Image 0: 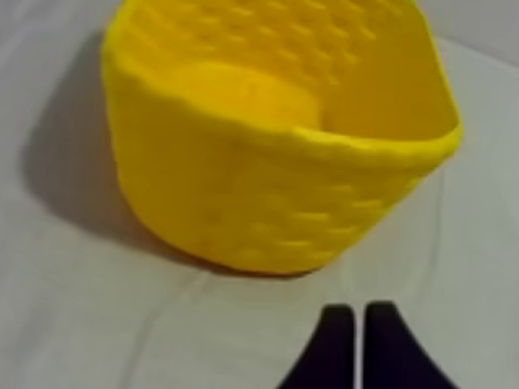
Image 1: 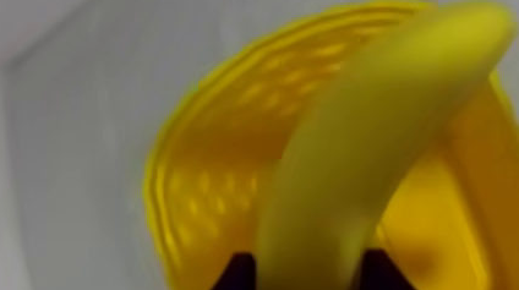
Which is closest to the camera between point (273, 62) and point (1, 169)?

point (273, 62)

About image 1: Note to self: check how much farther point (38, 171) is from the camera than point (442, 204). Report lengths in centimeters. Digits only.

17.9

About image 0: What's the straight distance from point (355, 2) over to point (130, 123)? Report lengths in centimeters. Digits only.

23.2

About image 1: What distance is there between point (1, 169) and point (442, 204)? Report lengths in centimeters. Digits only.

48.3

